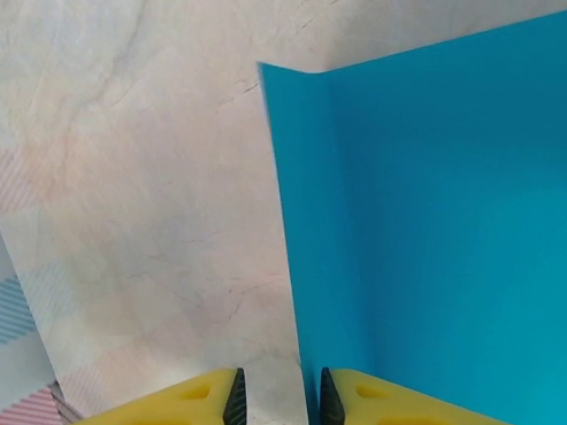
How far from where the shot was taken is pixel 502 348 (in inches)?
5.55

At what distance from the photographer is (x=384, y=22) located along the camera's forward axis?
138mm

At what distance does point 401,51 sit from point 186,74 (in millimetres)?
109

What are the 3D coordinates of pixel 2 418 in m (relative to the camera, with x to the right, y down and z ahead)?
(-0.393, 0.289, 0.615)

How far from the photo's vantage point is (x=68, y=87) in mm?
299

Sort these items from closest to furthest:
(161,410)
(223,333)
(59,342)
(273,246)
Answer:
(161,410), (273,246), (223,333), (59,342)

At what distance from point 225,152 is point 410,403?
0.15 metres

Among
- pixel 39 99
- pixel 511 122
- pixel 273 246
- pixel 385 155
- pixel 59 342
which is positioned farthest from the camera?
pixel 59 342

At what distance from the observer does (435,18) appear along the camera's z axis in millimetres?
127

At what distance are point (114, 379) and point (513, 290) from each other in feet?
1.33

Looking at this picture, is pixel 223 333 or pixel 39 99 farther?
pixel 39 99

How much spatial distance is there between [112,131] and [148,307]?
127 mm

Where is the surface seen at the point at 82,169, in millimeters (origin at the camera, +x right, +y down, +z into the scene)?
(-147, -31, 326)

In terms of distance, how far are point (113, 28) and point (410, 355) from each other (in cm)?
21.7

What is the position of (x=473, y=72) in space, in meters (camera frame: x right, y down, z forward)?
(0.051, -0.038, 0.123)

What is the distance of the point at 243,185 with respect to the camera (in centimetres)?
20.7

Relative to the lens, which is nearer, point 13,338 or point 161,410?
point 161,410

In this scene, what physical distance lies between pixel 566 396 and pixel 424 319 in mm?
45

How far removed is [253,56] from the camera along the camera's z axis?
17.8cm

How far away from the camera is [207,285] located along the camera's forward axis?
0.26 metres

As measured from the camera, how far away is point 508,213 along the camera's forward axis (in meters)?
0.13

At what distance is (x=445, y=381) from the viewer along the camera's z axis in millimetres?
159

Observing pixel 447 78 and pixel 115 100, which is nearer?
pixel 447 78
